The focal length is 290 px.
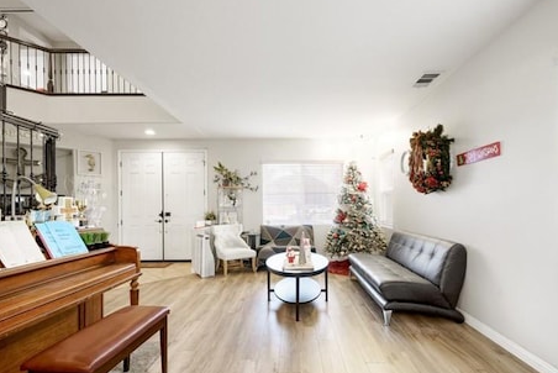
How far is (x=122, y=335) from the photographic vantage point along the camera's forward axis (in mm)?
1565

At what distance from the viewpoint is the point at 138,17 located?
7.51 feet

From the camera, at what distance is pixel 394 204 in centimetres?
469

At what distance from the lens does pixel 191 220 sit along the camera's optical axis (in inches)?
238

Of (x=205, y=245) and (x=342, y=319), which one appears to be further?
(x=205, y=245)

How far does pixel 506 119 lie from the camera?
7.43ft

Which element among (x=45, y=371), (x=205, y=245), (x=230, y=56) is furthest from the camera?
(x=205, y=245)

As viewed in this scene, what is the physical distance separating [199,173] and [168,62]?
3387 mm

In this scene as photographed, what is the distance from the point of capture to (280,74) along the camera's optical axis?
10.2 feet

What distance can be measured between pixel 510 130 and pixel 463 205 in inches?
33.6

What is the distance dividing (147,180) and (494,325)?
6.09m

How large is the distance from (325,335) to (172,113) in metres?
3.60

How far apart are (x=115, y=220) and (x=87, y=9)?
470 cm

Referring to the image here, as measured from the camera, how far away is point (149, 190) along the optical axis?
612 centimetres

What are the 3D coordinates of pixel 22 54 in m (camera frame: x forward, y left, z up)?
(6.15, 4.99, 2.52)

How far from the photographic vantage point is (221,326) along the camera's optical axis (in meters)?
2.76

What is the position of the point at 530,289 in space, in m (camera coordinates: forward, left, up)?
(1.95, -1.84, -0.76)

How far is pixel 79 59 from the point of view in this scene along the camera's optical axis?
19.6ft

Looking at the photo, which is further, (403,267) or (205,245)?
(205,245)

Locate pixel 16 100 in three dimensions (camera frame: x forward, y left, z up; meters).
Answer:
(4.70, 3.95, 1.26)

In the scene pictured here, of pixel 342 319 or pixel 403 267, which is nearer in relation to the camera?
pixel 342 319

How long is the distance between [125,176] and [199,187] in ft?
4.99

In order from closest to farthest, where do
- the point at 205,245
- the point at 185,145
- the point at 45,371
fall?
the point at 45,371 < the point at 205,245 < the point at 185,145
